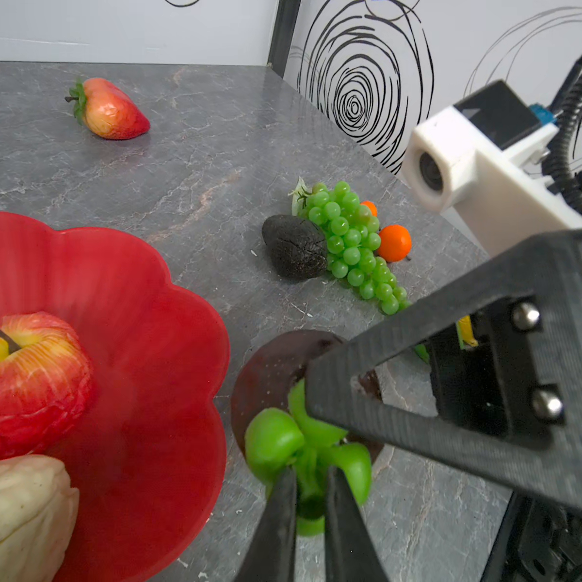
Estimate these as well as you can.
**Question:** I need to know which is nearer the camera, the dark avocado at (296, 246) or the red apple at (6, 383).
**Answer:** red apple

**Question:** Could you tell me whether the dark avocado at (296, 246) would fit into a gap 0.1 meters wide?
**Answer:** yes

